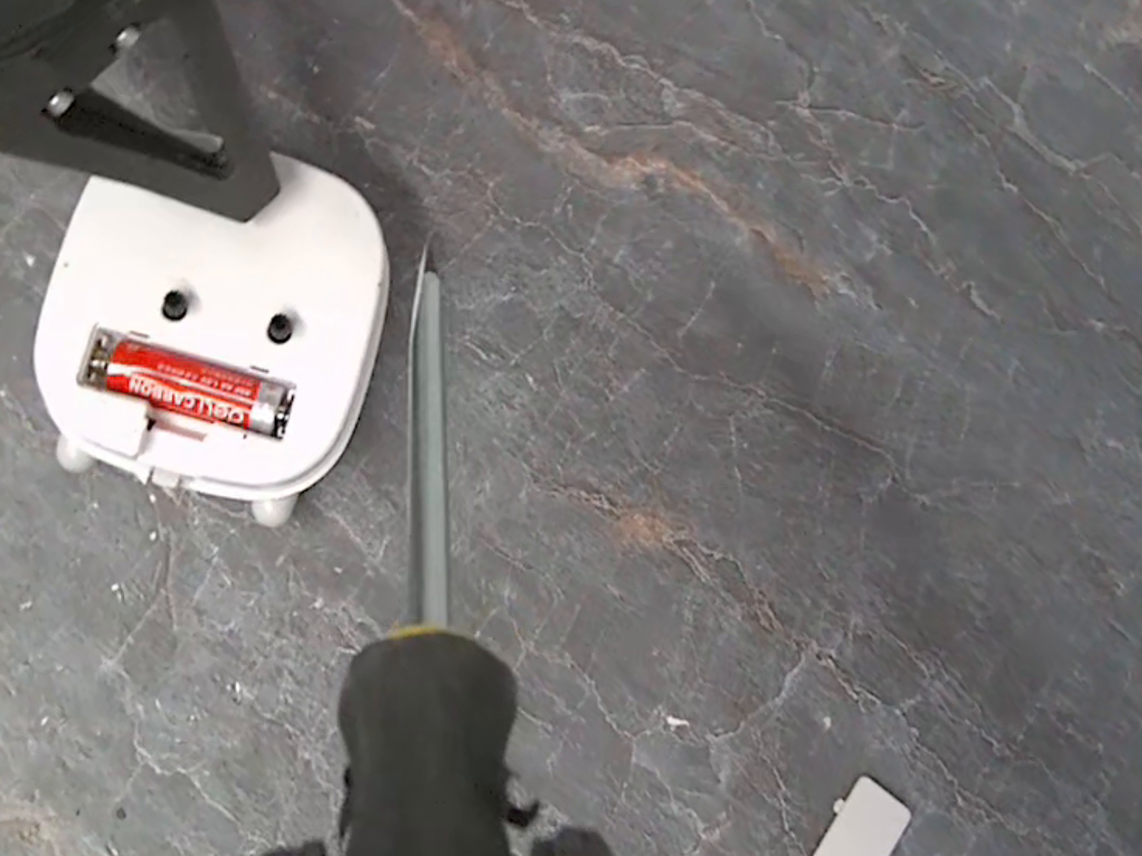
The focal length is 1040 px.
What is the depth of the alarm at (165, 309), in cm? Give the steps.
Physical span ≈ 9.3 cm
Opposite edges: (50, 278), (374, 367)
Span in the image = √((374 - 50)² + (367 - 278)²) = 336 px
Distance from the camera = focal length · physical span / span in the image = 1040 · 9.3 / 336 = 28.8 cm
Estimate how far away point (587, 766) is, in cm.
31.0
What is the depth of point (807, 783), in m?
0.317
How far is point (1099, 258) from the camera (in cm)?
37.0
